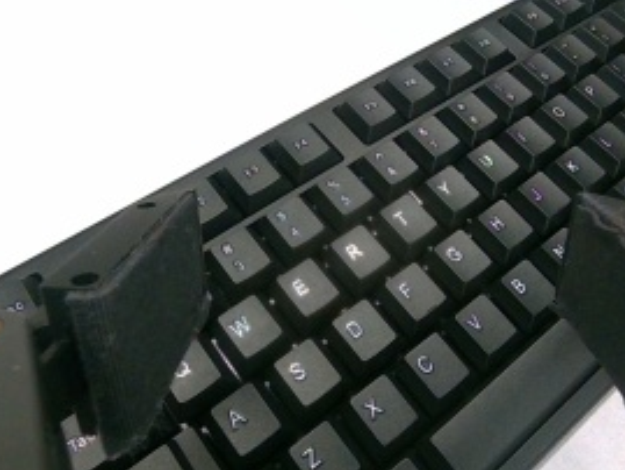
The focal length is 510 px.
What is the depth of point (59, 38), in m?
0.203
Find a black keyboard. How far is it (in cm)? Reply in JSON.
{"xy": [386, 380], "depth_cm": 13.1}
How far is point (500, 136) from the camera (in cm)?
17.2
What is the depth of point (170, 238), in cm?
9.2
